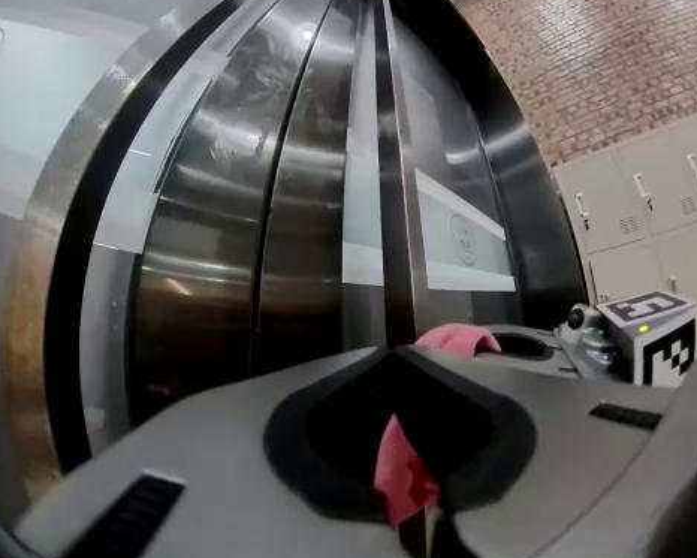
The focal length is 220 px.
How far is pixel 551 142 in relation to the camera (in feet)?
3.04

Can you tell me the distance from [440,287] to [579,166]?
0.99m

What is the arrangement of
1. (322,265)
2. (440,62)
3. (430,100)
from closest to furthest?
(322,265), (430,100), (440,62)

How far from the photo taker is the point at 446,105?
0.61m

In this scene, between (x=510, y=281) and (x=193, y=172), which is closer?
(x=193, y=172)

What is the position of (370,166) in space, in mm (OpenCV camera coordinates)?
(29, -163, 299)

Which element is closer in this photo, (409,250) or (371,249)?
(409,250)

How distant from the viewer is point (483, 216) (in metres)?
0.59

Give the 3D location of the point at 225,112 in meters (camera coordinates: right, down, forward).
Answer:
(-0.133, -0.162, 0.180)

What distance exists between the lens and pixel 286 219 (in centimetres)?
21.6

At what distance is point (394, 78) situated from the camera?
0.826 feet

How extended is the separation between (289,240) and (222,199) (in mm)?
72

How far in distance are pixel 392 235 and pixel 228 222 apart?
0.16m

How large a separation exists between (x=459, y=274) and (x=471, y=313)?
0.291ft

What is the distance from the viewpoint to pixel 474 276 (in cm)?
47.8

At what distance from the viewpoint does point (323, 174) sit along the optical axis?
24.9 cm

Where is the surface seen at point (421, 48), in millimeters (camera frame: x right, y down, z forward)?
(282, -969, 617)

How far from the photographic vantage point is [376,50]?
11.77 inches

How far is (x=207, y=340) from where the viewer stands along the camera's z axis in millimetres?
165

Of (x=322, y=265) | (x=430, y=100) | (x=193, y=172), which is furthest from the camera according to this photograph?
(x=430, y=100)

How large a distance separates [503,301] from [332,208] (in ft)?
1.92
